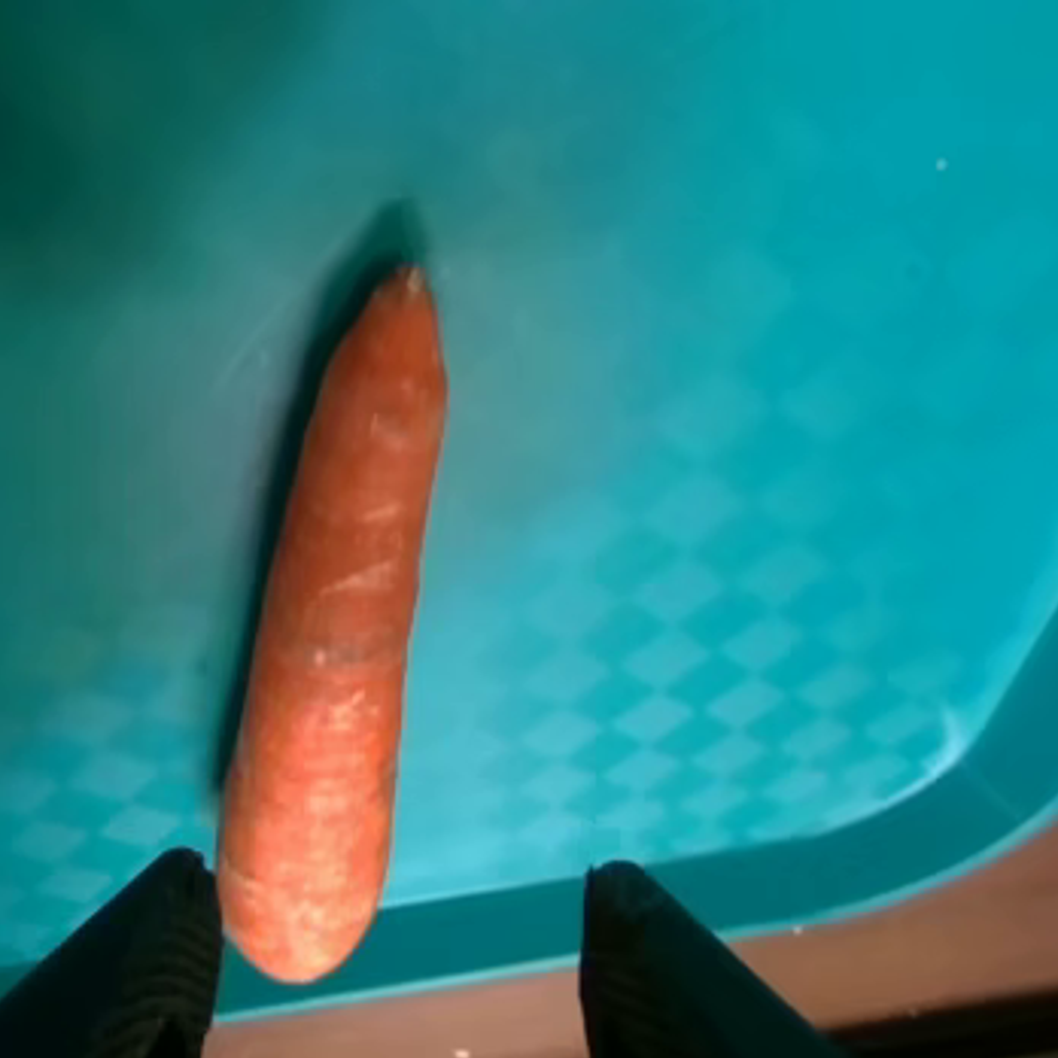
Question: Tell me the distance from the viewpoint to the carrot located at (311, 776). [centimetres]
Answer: 14.2

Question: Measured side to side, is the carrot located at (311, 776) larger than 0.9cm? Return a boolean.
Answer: true

